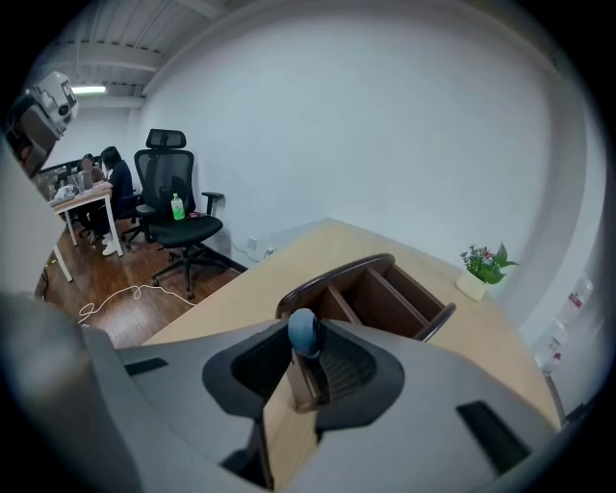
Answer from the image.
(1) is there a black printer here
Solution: no
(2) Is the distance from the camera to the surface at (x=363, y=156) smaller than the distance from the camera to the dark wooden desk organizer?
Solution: no
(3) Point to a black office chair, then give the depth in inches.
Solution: (x=174, y=222), 35.9 inches
